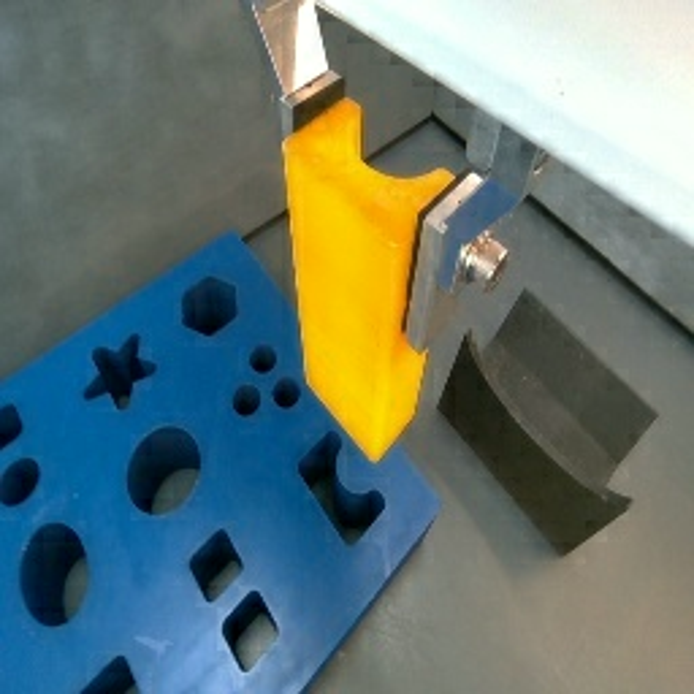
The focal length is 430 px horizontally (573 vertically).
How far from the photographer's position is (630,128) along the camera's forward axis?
0.202 feet

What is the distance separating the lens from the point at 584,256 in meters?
0.43

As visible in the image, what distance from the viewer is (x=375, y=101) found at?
0.46 meters

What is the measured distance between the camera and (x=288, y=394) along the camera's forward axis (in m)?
0.30

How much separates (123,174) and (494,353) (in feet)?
1.08

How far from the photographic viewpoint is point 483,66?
0.07 m

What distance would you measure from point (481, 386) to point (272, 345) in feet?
0.48

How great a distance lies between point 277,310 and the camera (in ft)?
1.03

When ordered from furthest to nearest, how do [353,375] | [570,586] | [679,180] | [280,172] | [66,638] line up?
[280,172] > [570,586] > [66,638] > [353,375] > [679,180]

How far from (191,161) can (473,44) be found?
34.5 centimetres

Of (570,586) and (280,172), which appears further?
(280,172)

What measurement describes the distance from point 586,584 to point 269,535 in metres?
0.22

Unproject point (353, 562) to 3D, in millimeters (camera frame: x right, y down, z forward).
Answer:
(8, 90, 239)

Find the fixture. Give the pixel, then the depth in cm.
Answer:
(557, 424), 33.6 cm

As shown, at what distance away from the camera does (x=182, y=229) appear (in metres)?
0.37

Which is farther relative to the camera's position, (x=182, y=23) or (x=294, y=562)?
(x=182, y=23)

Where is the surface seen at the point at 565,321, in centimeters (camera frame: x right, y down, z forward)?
(21.1, -2.0, 39.3)

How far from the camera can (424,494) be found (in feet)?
0.85
